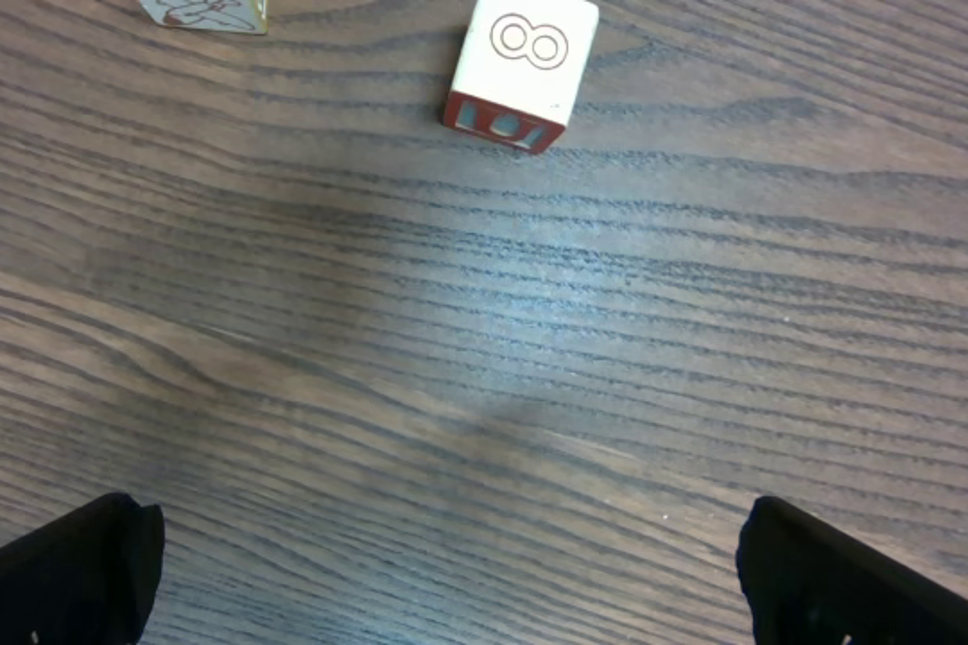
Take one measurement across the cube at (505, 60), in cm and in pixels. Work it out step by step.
Actual span ≈ 2.9 cm
Endpoints: (463, 47), (579, 83)
Span in the image = √((579 - 463)² + (83 - 47)²) = 121 px
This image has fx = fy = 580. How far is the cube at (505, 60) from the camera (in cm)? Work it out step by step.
Distance = focal length × actual span / span in the image = 580 × 2.9 / 121 = 13.9 cm
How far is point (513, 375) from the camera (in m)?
0.173
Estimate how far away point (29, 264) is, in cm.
16.5
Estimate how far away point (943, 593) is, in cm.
6.4
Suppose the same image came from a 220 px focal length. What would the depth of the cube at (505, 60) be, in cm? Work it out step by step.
Distance = focal length × actual span / span in the image = 220 × 2.9 / 121 = 5.3 cm
